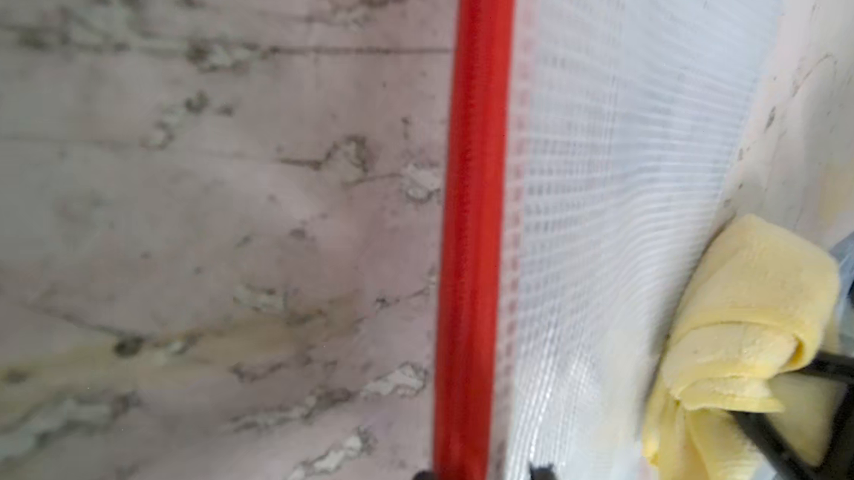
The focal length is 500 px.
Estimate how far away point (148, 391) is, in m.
0.075
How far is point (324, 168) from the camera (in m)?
0.083
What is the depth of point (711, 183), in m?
0.194
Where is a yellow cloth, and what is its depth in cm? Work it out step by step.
Pixel: (759, 298)
Opposite edges: (663, 360), (831, 413)
Span in pixels = √((831 - 663)² + (413 - 360)²) = 176 px
Real span ≈ 6.4 cm
Depth = focal length × real span / span in pixels = 500 × 6.4 / 176 = 18.2 cm
